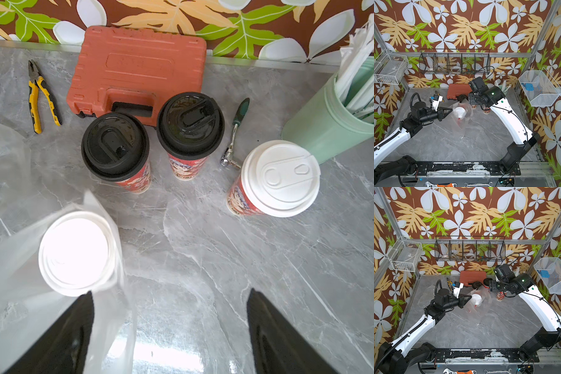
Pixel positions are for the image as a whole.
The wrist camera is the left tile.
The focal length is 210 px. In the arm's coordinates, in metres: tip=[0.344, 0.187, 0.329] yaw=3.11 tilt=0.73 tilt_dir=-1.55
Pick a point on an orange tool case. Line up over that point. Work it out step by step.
Orange tool case: at (139, 68)
Spot straight below the gripper: (174, 261)
Gap right in the image ≈ -0.070 m
Gap up in the image ≈ 0.353 m
Image right, in the arm's axes = (cos(yaw), sin(yaw)) = (cos(3.11), sin(3.11)) = (-1.000, 0.032)
Image up, in the arm's axes = (-sin(yaw), cos(yaw)) = (-0.032, -1.000)
Move = gap right * image right + gap up * image up = -0.070 * (-1.000, 0.032) + 0.353 * (-0.032, -1.000) = (0.059, -0.355) m
New position = tip + move = (0.344, 0.187) + (0.059, -0.355) = (0.403, -0.168) m
Length of the move = sqrt(0.059^2 + (-0.355)^2) = 0.360 m
Lined up before the move (within 0.02 m)? 0.360 >= 0.02, so no
